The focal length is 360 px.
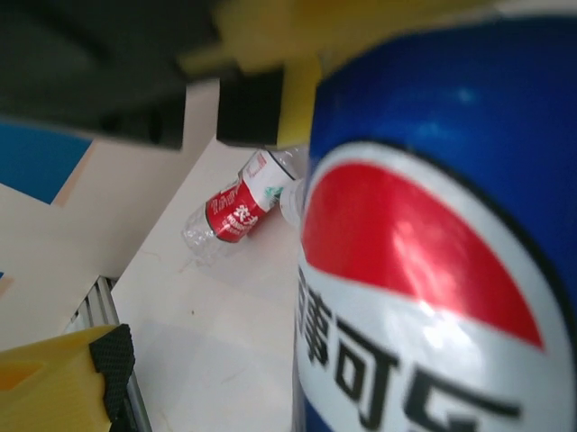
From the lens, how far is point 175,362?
35.5 centimetres

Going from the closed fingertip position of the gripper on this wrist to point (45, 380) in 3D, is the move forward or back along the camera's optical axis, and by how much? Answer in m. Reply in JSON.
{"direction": "back", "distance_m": 0.031}

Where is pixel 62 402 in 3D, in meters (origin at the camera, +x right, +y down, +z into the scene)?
(-0.043, 0.036, 0.067)

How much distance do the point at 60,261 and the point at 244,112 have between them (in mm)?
591

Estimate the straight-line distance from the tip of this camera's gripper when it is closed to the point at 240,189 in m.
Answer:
0.24

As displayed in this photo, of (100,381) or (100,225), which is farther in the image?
(100,225)

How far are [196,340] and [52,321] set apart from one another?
0.39 meters

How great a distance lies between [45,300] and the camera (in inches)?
22.41

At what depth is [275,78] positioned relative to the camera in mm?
95

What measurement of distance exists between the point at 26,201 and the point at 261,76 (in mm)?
557

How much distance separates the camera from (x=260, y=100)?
9.7 centimetres

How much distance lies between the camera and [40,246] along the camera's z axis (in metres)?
0.54

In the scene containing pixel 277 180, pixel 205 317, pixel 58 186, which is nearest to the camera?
pixel 277 180

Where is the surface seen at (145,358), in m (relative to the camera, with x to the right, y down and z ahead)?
(-0.158, 0.160, 0.395)

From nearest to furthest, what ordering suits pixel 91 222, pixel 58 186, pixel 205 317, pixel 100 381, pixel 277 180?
pixel 100 381
pixel 277 180
pixel 205 317
pixel 58 186
pixel 91 222

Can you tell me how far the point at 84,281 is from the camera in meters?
0.59

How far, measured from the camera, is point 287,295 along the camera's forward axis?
0.30 metres

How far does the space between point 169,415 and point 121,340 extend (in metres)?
0.29

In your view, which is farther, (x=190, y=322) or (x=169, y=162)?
(x=169, y=162)

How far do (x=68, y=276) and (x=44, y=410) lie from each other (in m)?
0.61

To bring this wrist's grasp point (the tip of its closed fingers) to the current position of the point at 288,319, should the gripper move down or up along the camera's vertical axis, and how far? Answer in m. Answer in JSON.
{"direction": "down", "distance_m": 0.049}

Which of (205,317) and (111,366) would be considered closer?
(111,366)

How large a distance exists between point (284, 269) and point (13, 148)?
0.44m

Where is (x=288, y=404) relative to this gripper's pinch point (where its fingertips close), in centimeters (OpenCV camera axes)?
(0.0, 9.8, 15.2)

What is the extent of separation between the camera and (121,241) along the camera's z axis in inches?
23.83

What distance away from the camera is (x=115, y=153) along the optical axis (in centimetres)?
55.6

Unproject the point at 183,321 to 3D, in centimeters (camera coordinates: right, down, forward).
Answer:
(-11.1, 11.3, 37.9)
